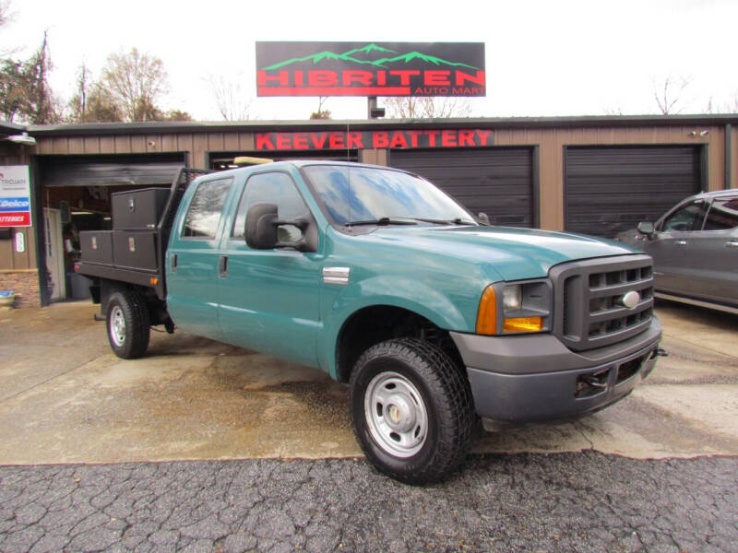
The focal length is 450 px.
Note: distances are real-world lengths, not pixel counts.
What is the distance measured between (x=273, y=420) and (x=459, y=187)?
307 inches

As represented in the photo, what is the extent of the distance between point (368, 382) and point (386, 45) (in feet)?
34.9

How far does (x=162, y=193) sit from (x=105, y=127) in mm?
6176

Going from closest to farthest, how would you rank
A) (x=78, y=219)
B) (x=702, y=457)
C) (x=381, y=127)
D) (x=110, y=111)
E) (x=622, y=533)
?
(x=622, y=533), (x=702, y=457), (x=381, y=127), (x=78, y=219), (x=110, y=111)

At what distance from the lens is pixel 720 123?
9.70 m

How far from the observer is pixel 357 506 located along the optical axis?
226cm

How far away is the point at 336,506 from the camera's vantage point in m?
2.26

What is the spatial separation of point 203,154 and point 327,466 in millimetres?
8534

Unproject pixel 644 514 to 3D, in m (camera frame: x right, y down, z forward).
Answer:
(1.33, 1.15, 2.16)

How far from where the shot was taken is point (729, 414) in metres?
3.34

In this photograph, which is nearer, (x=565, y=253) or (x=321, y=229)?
(x=565, y=253)

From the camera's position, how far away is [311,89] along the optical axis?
1102cm

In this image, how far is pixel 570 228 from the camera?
9.95 meters

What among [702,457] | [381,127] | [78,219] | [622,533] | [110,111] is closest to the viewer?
[622,533]

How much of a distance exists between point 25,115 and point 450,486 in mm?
26190

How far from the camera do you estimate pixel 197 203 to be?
13.3ft

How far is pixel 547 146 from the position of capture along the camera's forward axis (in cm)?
970

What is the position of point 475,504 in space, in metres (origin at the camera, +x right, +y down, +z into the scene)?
(0.54, 1.15, 2.25)

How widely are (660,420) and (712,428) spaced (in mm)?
317

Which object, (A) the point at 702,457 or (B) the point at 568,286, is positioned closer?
(B) the point at 568,286

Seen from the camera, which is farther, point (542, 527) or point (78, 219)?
point (78, 219)

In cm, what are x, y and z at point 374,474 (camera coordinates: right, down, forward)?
(3, 113, 256)

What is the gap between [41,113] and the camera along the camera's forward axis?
21688 mm
